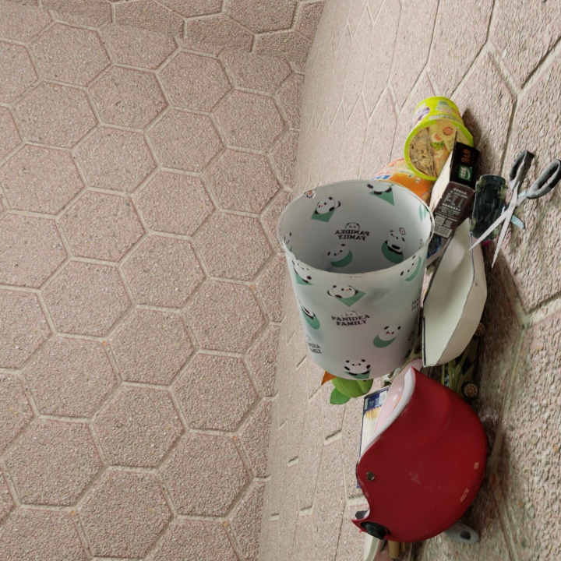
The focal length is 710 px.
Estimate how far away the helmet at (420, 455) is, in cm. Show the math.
Edges: (446, 386), (379, 539)
Physical span ≈ 21.9 cm
Apparent span = sqrt((446 - 379)^2 + (539 - 386)^2) = 167 px
Distance = focal length * physical span / apparent span = 710 * 21.9 / 167 = 93.1 cm
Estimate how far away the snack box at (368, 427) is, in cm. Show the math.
Edges: (387, 385), (359, 463)
Physical span ≈ 15.3 cm
Apparent span = sqrt((387 - 359)^2 + (463 - 385)^2) = 83 px
Distance = focal length * physical span / apparent span = 710 * 15.3 / 83 = 130.9 cm
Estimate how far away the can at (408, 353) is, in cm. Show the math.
Edges: (422, 307), (386, 385)
Physical span ≈ 15.3 cm
Apparent span = sqrt((422 - 386)^2 + (385 - 307)^2) = 86 px
Distance = focal length * physical span / apparent span = 710 * 15.3 / 86 = 126.3 cm
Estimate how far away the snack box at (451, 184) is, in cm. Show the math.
Edges: (465, 143), (441, 237)
Physical span ≈ 14.9 cm
Apparent span = sqrt((465 - 441)^2 + (237 - 143)^2) = 97 px
Distance = focal length * physical span / apparent span = 710 * 14.9 / 97 = 109.1 cm
